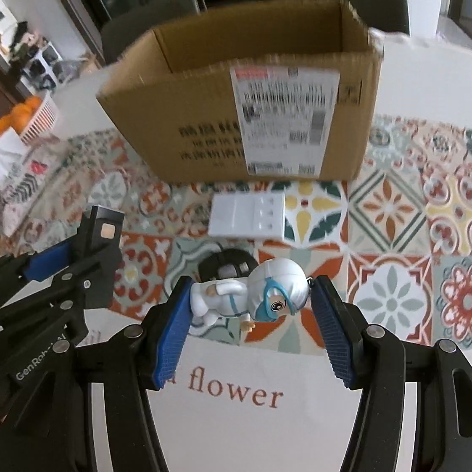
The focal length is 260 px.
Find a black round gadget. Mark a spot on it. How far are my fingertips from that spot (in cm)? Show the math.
Where the fingertips would meet: at (255, 286), depth ≈ 12.9 cm
Black round gadget: at (226, 263), depth ≈ 22.8 cm
Forward = object depth − fingertip depth = 22.8 − 12.9 = 9.9 cm
Right of the fingertips ≈ -2.5 cm
Down from the fingertips ≈ 0.7 cm
Distance = √(forward² + right² + down²) = √(9.9² + (-2.5)² + 0.7²) = 10.2 cm
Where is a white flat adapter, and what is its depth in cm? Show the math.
Position in the image: (248, 215)
Edge pixels: (210, 213), (285, 215)
Size in the image = √((285 − 210)² + (215 − 213)²) = 75 px
Actual size ≈ 7.6 cm
Depth = focal length × actual size ÷ size in the image = 260 × 7.6 ÷ 75 = 26.3 cm
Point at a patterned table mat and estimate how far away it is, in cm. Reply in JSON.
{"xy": [460, 228], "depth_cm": 21.7}
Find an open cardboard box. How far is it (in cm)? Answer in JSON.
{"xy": [249, 110], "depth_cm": 18.9}
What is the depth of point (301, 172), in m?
0.258
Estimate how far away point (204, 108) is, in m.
0.192
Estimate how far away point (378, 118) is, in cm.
30.2
